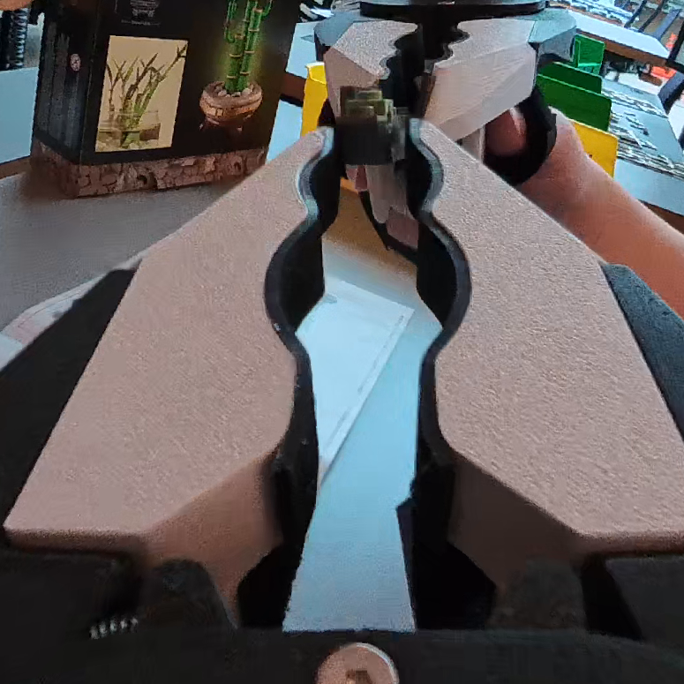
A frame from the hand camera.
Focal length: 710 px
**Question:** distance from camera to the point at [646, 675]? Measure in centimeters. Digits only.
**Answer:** 5.6

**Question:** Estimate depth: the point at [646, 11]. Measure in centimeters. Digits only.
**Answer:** 388.3

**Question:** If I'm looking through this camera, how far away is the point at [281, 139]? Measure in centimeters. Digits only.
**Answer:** 73.4

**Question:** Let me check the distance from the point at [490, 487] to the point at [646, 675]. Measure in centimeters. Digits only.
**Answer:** 2.0

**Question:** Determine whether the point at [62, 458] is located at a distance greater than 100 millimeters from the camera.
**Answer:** No

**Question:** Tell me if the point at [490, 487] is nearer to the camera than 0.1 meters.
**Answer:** Yes

